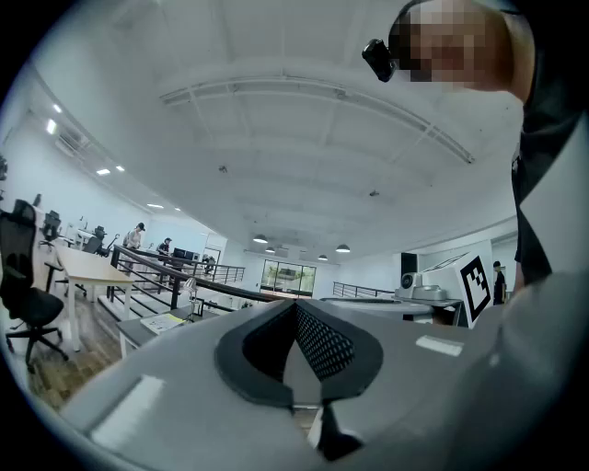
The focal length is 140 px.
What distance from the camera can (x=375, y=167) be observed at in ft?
8.710

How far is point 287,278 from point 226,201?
15.850 feet

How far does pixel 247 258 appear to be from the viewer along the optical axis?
7263 millimetres

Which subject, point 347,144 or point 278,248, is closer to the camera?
point 347,144

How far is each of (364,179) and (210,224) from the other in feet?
14.922

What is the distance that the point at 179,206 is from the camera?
2.549 meters

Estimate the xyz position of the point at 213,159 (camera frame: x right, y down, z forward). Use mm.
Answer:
(-2084, -1871, 2993)

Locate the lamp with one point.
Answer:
(191, 289)

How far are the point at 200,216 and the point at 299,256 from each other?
5193 mm

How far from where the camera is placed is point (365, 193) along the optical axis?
141.59 inches

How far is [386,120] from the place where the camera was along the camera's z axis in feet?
5.202

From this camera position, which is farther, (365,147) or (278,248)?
(278,248)

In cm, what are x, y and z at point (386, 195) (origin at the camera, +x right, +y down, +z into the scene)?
(261.7, -105.9, 343.7)

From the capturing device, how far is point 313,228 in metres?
6.062

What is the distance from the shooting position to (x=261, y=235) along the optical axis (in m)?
4.759

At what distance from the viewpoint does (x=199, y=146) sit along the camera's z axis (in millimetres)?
2493

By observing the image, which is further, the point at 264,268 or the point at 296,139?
the point at 264,268

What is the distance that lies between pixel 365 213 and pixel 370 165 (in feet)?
7.093
